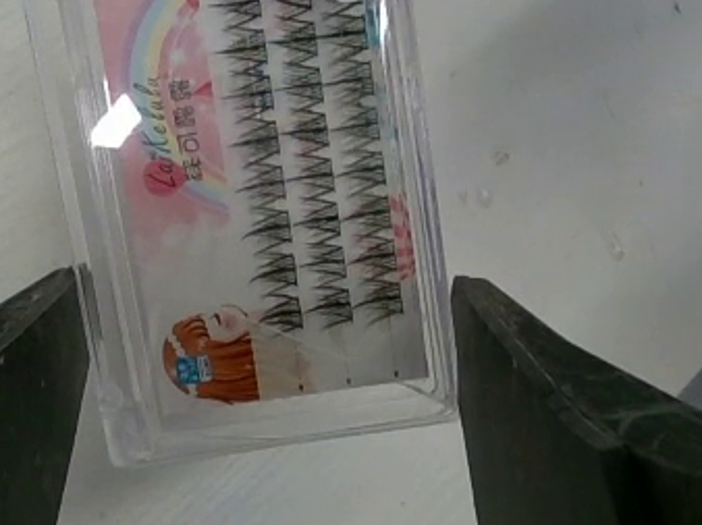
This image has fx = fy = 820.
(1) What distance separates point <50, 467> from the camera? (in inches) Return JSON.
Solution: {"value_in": 4.9}
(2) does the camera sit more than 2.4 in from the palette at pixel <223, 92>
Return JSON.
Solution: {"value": true}
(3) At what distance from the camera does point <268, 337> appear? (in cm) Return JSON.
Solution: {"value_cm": 15.1}
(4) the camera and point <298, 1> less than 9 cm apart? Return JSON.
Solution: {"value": false}
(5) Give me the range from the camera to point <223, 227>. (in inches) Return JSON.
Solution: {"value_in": 5.8}
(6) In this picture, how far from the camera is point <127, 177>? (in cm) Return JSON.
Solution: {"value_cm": 14.2}
